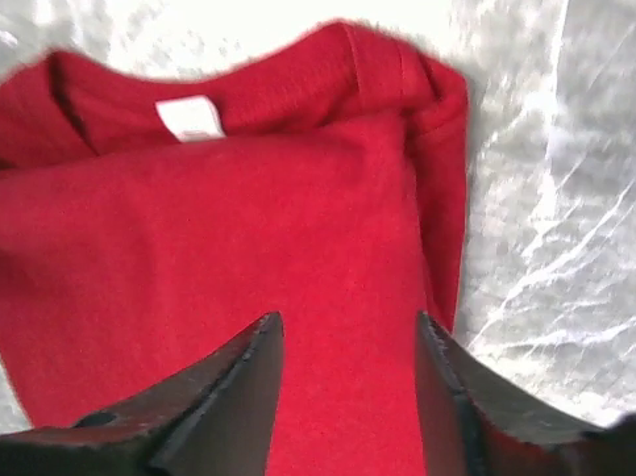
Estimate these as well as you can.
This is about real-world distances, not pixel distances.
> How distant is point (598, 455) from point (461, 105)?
18.4 cm
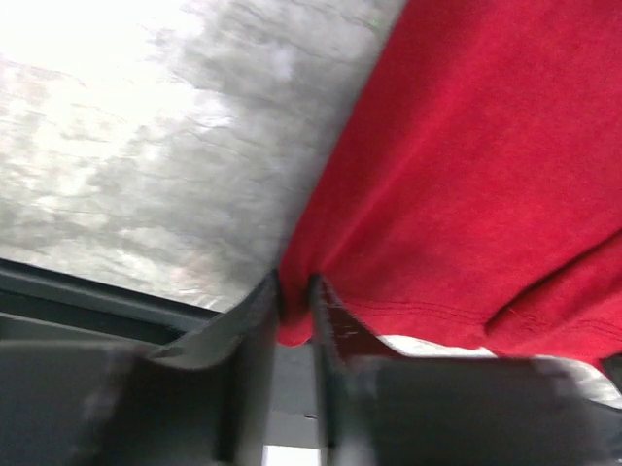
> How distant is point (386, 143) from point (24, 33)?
8.9 cm
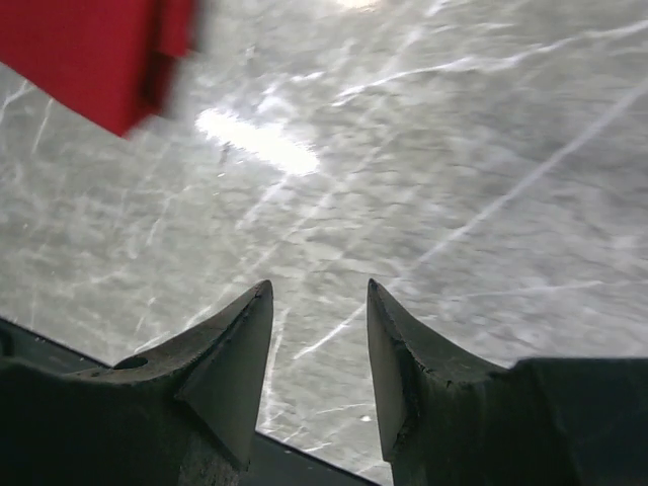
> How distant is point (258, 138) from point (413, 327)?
19.1 cm
